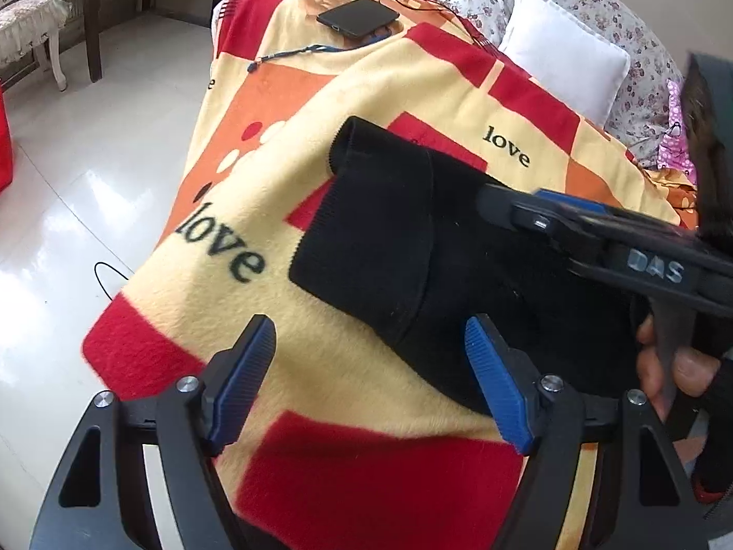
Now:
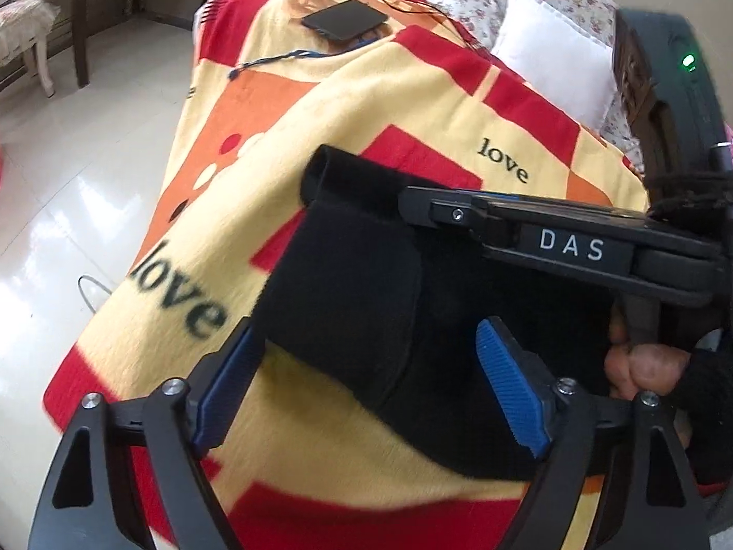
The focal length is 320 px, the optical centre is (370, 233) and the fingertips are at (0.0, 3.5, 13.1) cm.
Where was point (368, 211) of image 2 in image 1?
[390, 180]
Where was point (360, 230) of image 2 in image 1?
[381, 196]
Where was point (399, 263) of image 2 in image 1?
[416, 222]
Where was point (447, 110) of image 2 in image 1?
[456, 100]
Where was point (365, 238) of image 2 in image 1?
[388, 200]
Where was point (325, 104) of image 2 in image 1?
[345, 93]
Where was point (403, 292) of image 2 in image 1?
[421, 246]
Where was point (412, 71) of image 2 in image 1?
[423, 65]
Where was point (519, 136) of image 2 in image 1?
[522, 125]
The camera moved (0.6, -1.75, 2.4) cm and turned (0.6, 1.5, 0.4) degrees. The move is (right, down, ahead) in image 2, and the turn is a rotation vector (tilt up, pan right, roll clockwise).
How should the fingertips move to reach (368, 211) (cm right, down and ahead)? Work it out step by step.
Match in image 1: (390, 180)
Lens distortion: small
Without the rotation = (390, 180) rotated by (-0.6, -1.5, -0.4) degrees = (381, 183)
Disparity in y = 183 − 211 = -28 px
Pixels from centre = 183 − 233 = -50 px
Depth = (focal length × move down − pixels from centre × move ahead) ÷ disparity = (320 × (-1.75) − (-50) × 2.4) ÷ (-28) = (-560 − (-120)) ÷ (-28) = -440 ÷ (-28) = 15.7 cm
Right of the camera = (x − centre x) × depth ÷ focal length = (368 − 370) × 15.7 ÷ 320 = -0.1 cm
Down from the camera = (y − centre y) × depth ÷ focal length = (211 − 233) × 15.7 ÷ 320 = -1.1 cm
Offset = (right, down, depth) − fingertips = (-0.1, -1.1, 15.7) − (0.0, 3.5, 13.1) = (-0.1, -4.6, 2.6) cm
Is that point where the fingertips would close? no
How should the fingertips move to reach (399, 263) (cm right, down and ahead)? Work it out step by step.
Match in image 1: (416, 222)
Lens distortion: small
Without the rotation = (416, 222) rotated by (-0.6, -1.5, -0.4) degrees = (407, 225)
Disparity in y = 225 − 263 = -38 px
Pixels from centre = 225 − 233 = -8 px
Depth = (focal length × move down − pixels from centre × move ahead) ÷ disparity = (320 × (-1.75) − (-8) × 2.4) ÷ (-38) = (-560 − (-19.2)) ÷ (-38) = -540.8 ÷ (-38) = 14.2 cm
Right of the camera = (x − centre x) × depth ÷ focal length = (399 − 370) × 14.2 ÷ 320 = 1.3 cm
Down from the camera = (y − centre y) × depth ÷ focal length = (263 − 233) × 14.2 ÷ 320 = 1.3 cm
Offset = (right, down, depth) − fingertips = (1.3, 1.3, 14.2) − (0.0, 3.5, 13.1) = (1.3, -2.2, 1.1) cm
Is that point where the fingertips would close? no
